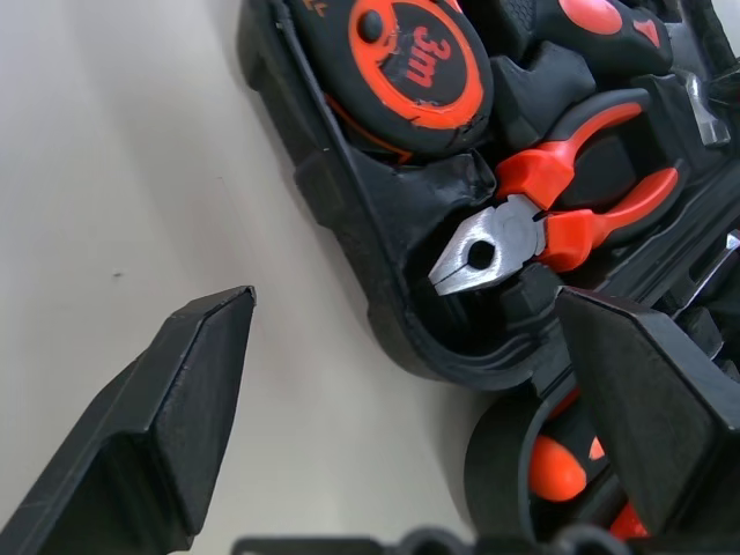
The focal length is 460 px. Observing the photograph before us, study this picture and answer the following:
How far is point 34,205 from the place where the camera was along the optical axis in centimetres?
10.5

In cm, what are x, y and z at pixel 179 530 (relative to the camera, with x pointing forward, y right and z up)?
(6.9, -2.9, -3.9)

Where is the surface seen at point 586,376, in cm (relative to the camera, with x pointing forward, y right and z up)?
(8.9, 4.2, -1.9)

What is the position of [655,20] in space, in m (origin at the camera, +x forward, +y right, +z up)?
(0.189, 0.119, 0.109)

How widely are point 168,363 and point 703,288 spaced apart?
20.6cm

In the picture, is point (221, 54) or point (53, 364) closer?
point (53, 364)

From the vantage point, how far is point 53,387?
3.93 inches

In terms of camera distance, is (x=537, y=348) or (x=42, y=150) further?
(x=537, y=348)

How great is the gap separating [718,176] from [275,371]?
0.20 meters

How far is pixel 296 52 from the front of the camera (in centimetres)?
10.8

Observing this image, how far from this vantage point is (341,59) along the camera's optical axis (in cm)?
11.5

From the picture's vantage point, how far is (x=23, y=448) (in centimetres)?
9.5

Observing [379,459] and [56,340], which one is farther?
[379,459]

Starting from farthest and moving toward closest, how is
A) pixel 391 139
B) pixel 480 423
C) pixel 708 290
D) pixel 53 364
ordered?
1. pixel 708 290
2. pixel 480 423
3. pixel 391 139
4. pixel 53 364

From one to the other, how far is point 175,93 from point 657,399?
0.13 m

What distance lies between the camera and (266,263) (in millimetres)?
127

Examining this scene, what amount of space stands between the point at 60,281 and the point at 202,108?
0.06 metres

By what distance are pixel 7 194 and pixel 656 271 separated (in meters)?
0.20

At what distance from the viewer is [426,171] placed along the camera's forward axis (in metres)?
0.13

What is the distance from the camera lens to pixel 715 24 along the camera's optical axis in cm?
21.4

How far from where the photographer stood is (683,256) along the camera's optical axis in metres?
0.18

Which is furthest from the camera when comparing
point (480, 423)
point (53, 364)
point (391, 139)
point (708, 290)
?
point (708, 290)

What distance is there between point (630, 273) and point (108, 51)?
17.7 cm
